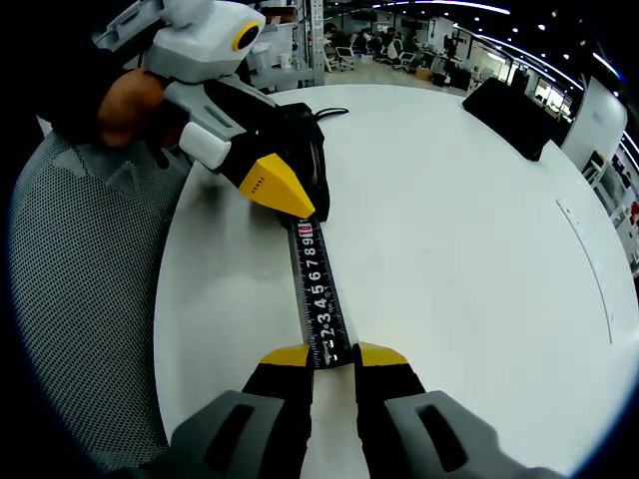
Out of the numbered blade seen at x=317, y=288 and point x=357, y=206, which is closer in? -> numbered blade seen at x=317, y=288
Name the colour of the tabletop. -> White.
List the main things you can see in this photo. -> A black tape measure blade, two grippers with yellow tips, a table, a mesh chair and an office in the background are in view.
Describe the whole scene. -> A gripper at the bottom of the view holds the end of a tape measure blade stretched over a round-edged table, while another gripper device, with a hand beside it, is at the other end. A mesh chair is at the left, and people sit in an office area in the background.
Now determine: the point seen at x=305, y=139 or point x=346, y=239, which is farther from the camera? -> point x=346, y=239
